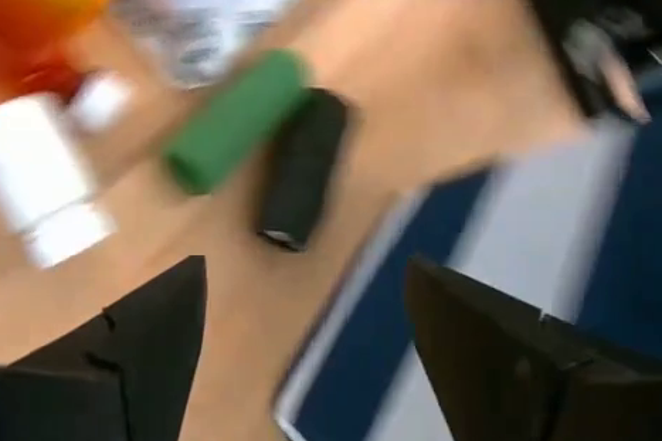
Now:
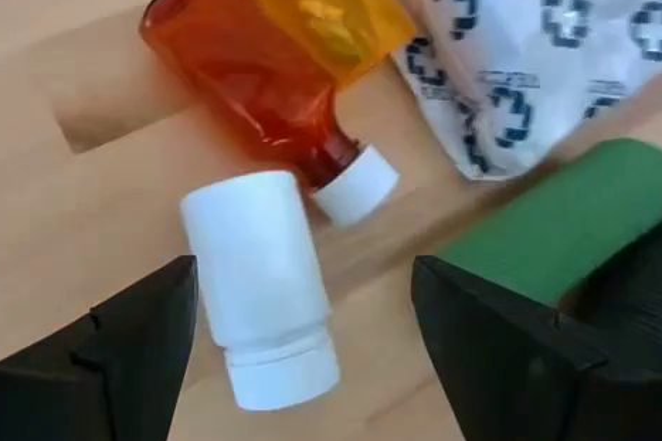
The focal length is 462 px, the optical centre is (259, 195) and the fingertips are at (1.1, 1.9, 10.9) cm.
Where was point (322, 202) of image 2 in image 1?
[76, 117]
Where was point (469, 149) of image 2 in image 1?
[178, 68]
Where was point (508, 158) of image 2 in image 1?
[204, 71]
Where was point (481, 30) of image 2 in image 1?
out of view
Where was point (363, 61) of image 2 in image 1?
[82, 10]
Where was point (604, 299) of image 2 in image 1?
[286, 149]
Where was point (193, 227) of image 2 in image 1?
out of view
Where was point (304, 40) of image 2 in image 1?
out of view
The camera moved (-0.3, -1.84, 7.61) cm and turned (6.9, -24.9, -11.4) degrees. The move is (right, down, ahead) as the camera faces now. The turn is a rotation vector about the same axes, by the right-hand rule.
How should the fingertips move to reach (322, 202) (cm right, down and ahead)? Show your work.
Same point in image 1: (76, 117)
Lens distortion: small
With the camera's turn undone = (76, 117) rotated by (-6.9, 24.9, 11.4) degrees = (298, 164)
Disparity in y = 164 - 202 = -38 px
Pixels from centre = 164 - 195 = -31 px
Depth = (focal length * move down - pixels from centre * move ahead) / disparity = (462 * (-1.84) - (-31) * 7.61) / (-38) = (-850.08 - (-235.91)) / (-38) = -614.17 / (-38) = 16.2 cm
Right of the camera = (x - centre x) * depth / focal length = (322 - 259) * 16.2 / 462 = 2.2 cm
Down from the camera = (y - centre y) * depth / focal length = (202 - 195) * 16.2 / 462 = 0.2 cm
Offset = (right, down, depth) - fingertips = (2.2, 0.2, 16.2) - (1.1, 1.9, 10.9) = (1.1, -1.7, 5.3) cm
If I closed now, would that point be between the fingertips? no
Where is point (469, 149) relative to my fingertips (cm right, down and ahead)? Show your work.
Same point in image 1: (178, 68)
Lens distortion: small
With the camera's turn undone = (178, 68) rotated by (-6.9, 24.9, 11.4) degrees = (403, 131)
Disparity in x = 403 - 469 = -66 px
Pixels from centre = 403 - 259 = 144 px
Depth = (focal length * move right - pixels from centre * move ahead) / disparity = (462 * (-0.3) - 144 * 7.61) / (-66) = (-138.6 - 1095.84) / (-66) = -1234.44 / (-66) = 18.7 cm
Right of the camera = (x - centre x) * depth / focal length = (469 - 259) * 18.7 / 462 = 8.5 cm
Down from the camera = (y - centre y) * depth / focal length = (149 - 195) * 18.7 / 462 = -1.9 cm
Offset = (right, down, depth) - fingertips = (8.5, -1.9, 18.7) - (1.1, 1.9, 10.9) = (7.4, -3.8, 7.8) cm
If I closed now, would that point be between the fingertips? no
